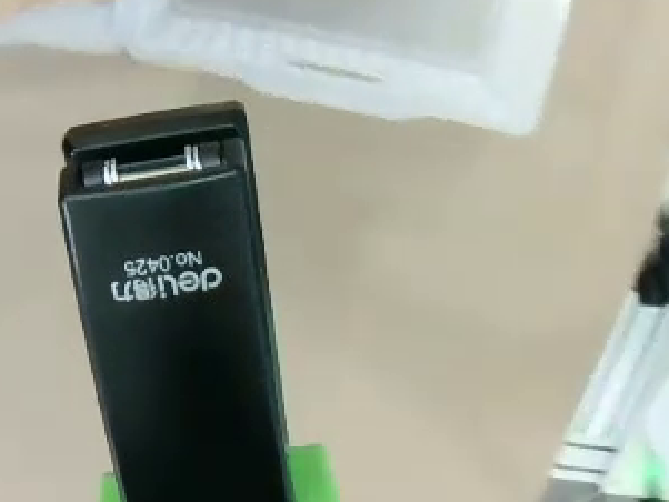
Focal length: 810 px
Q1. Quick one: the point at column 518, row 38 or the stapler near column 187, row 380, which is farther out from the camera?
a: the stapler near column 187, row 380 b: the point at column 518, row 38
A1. b

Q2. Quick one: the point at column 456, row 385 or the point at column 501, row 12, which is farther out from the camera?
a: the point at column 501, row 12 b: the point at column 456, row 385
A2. b

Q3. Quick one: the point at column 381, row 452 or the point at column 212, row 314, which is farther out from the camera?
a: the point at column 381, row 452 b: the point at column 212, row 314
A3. a

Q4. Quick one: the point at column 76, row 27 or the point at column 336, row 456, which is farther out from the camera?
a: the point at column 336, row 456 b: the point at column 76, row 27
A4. a

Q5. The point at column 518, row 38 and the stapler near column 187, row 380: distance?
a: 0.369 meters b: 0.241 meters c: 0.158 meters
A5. a

